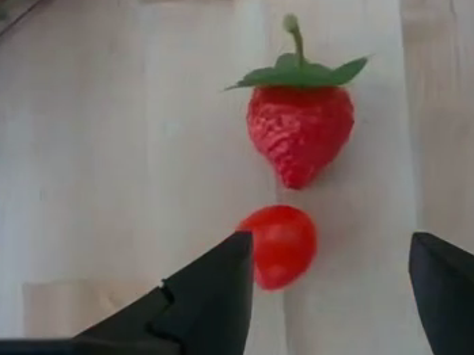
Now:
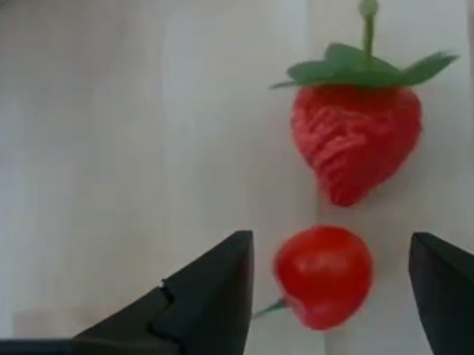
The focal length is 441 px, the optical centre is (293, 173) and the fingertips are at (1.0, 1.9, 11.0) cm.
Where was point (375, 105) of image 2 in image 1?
[310, 101]
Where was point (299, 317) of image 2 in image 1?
[256, 280]
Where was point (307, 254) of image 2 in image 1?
[262, 227]
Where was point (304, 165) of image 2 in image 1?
[257, 153]
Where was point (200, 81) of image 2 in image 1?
[174, 88]
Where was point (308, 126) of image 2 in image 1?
[255, 120]
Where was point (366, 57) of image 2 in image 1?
[299, 63]
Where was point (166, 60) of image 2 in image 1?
[147, 71]
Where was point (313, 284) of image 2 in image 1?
[266, 252]
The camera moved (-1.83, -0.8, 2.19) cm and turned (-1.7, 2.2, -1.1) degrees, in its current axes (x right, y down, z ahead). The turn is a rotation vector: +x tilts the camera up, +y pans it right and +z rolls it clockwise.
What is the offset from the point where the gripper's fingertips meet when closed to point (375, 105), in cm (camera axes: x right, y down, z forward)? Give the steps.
Match in image 1: (310, 101)
Lens distortion: small
Without the rotation = (310, 101) rotated by (1.7, -2.2, 1.1) degrees = (295, 88)
Disparity in x = 295 - 375 = -80 px
Pixels from centre = 295 - 293 = 2 px
Depth = (focal length × move right - pixels from centre × move ahead) / disparity = (441 × (-1.83) - 2 × 2.19) / (-80) = (-807.03 - 4.38) / (-80) = -811.41 / (-80) = 10.1 cm
Right of the camera = (x - centre x) × depth / focal length = (375 - 293) × 10.1 / 441 = 1.9 cm
Down from the camera = (y - centre y) × depth / focal length = (105 - 173) × 10.1 / 441 = -1.6 cm
Offset = (right, down, depth) - fingertips = (1.9, -1.6, 10.1) - (1.0, 1.9, 11.0) = (0.9, -3.5, -0.9) cm
Would the fingertips close on that exact spot? no
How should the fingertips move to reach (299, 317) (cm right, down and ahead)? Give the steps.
Match in image 1: (256, 280)
Lens distortion: small
Without the rotation = (256, 280) rotated by (1.7, -2.2, 1.1) degrees = (237, 266)
Disparity in x = 237 - 299 = -62 px
Pixels from centre = 237 - 293 = -56 px
Depth = (focal length × move right - pixels from centre × move ahead) / disparity = (441 × (-1.83) - (-56) × 2.19) / (-62) = (-807.03 - (-122.64)) / (-62) = -684.39 / (-62) = 11.0 cm
Right of the camera = (x - centre x) × depth / focal length = (299 - 293) × 11.0 / 441 = 0.1 cm
Down from the camera = (y - centre y) × depth / focal length = (317 - 173) × 11.0 / 441 = 3.6 cm
Offset = (right, down, depth) - fingertips = (0.1, 3.6, 11.0) - (1.0, 1.9, 11.0) = (-0.9, 1.7, 0.0) cm
Would the fingertips close on that exact spot? maybe
